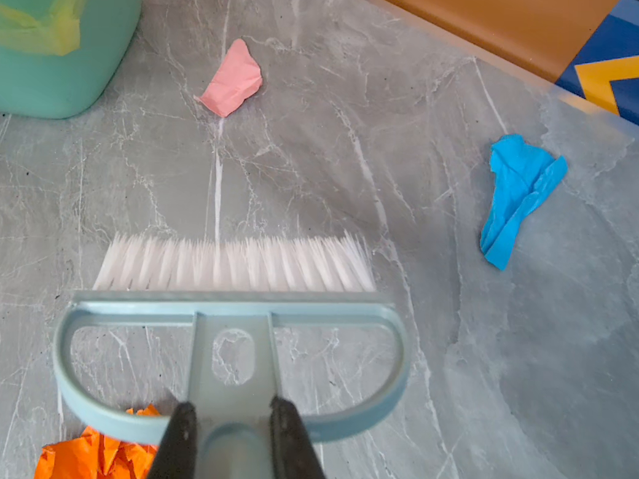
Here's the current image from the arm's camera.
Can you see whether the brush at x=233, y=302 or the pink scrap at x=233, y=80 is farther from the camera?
pink scrap
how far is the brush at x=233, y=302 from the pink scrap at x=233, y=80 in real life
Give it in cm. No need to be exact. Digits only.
30
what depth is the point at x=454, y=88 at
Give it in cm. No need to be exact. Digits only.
39
